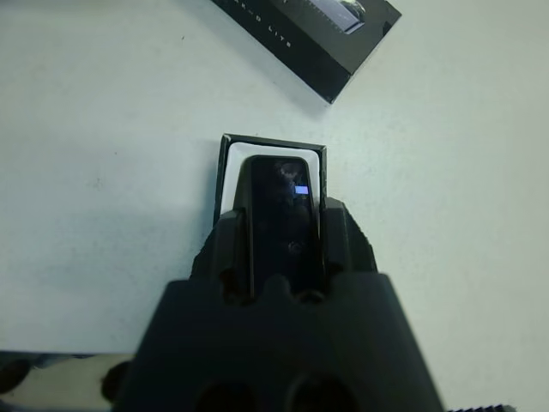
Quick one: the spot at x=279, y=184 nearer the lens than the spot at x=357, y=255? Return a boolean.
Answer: false
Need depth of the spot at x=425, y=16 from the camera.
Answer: 0.172 meters
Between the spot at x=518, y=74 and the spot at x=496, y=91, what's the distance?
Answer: 0.032 meters
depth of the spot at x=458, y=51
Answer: 0.175 meters
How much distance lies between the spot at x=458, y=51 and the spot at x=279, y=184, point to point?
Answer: 0.175 meters
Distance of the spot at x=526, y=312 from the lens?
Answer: 0.165 meters
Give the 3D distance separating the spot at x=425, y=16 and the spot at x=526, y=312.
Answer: 0.212 meters
